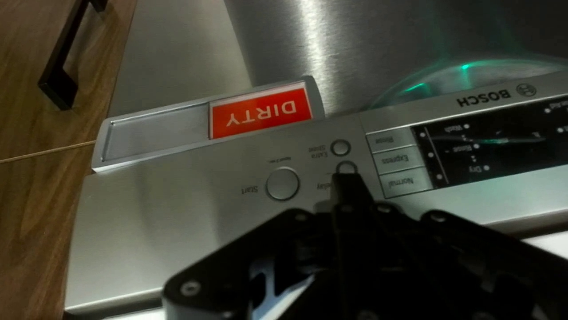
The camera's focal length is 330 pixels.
Q: How much distance separates the camera from the spot at (53,276)?
A: 22.3 cm.
Q: which one is more distant the dish washing machine @ (355,53) or the Normal key @ (404,182)
A: The dish washing machine.
Q: Need depth of the Start button @ (282,184) from the camera.
A: 20.6 cm.
Q: What is the direct line distance between the Normal key @ (404,182) and the Start button @ (282,184)?
A: 7.4 cm.
Q: Find which of the spot at (272,109) and the spot at (191,230) lies farther from the camera.
A: The spot at (272,109).
